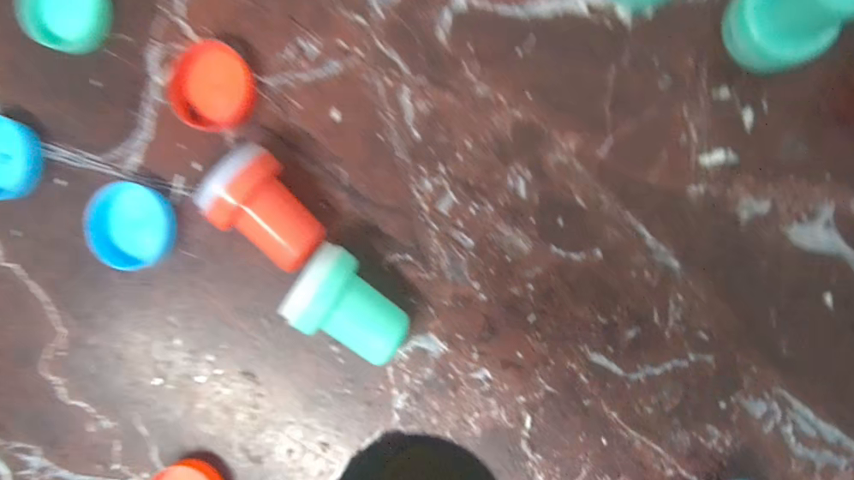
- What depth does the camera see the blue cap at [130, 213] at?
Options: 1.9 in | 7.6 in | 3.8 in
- 7.6 in
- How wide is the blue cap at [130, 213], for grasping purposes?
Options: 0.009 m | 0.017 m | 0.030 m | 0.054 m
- 0.030 m
